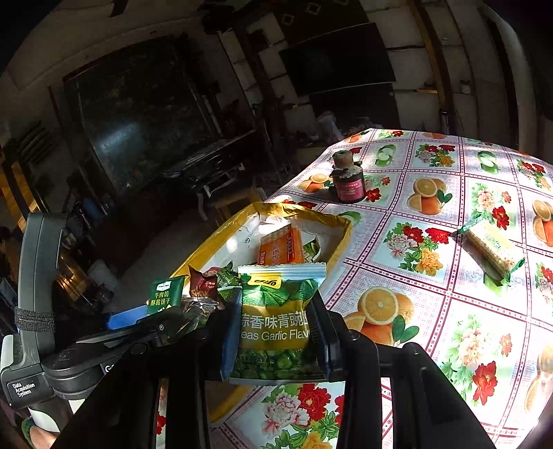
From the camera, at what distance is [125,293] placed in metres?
1.890

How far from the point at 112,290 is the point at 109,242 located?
61.6 cm

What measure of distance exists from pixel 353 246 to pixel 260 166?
1.564 meters

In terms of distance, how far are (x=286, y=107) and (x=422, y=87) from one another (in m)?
1.831

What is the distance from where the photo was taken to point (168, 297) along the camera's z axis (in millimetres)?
193

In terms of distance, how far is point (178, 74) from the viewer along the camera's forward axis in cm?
236.3

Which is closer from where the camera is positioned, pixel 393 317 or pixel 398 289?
pixel 393 317

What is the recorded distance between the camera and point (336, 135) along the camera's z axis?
6.665 ft

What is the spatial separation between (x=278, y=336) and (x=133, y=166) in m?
3.098

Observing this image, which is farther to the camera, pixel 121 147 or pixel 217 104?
pixel 217 104

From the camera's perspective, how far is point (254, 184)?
156.2 centimetres

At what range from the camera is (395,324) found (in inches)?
6.94

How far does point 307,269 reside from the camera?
0.399 feet

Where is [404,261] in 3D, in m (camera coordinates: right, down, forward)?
(0.166, 0.029, 0.230)

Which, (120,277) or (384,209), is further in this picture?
(120,277)

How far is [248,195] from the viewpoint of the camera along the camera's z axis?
5.016 ft

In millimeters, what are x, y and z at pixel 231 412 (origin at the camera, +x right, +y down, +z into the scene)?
(-41, 174, 156)

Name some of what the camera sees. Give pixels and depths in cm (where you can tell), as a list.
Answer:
- fruit-print tablecloth (432,311): 16.6 cm
- small dark jar (347,179): 33.9 cm
- yellow wafer pack (493,246)
